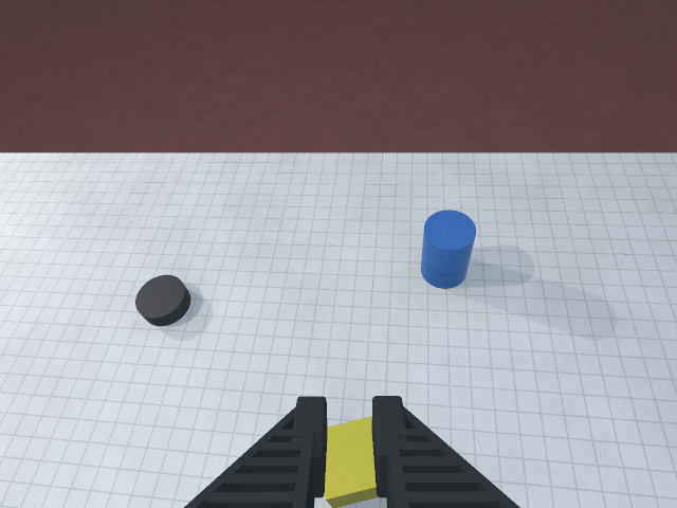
Which has the larger distance to the camera, the block at (350, 464) or the cylinder at (446, 248)? -> The cylinder
How far is the cap at (163, 301) from me, looking through this camera? (Unit: millimeters) -> 311 mm
How far is the cap at (163, 301) away from the point at (584, 333)? (Unit: millimeters) -> 268 mm
Relative to the point at (171, 469), how far back does the point at (361, 242) sit? (Unit: millimeters) -> 78 mm
Estimate, in the real 3D scene, the distance from the block at (350, 464) to the cylinder at (446, 248). (Unit: millimeters) -> 130 mm
Give me the range from the camera to the point at (669, 479). (Unit: millimeters) -> 233 mm
Is the point at (385, 345) less than 200 mm away from where the picture was taken? Answer yes or no. -> No
Estimate how far from the lens the point at (88, 490) is. (Unit: millimeters) -> 258 mm
